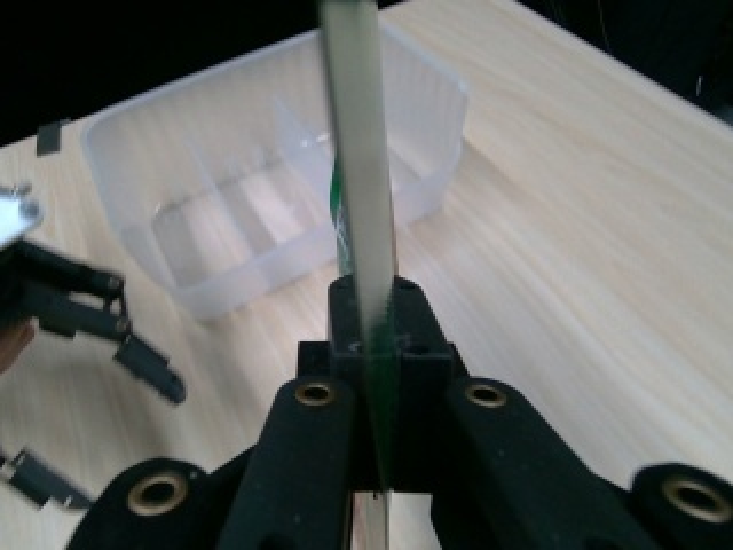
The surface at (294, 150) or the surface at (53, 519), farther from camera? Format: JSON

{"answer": "surface at (294, 150)"}

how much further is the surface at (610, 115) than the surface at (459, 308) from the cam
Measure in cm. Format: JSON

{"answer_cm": 11.3}

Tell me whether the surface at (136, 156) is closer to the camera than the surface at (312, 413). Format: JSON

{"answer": false}

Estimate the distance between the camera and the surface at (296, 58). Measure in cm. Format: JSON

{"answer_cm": 38.3}

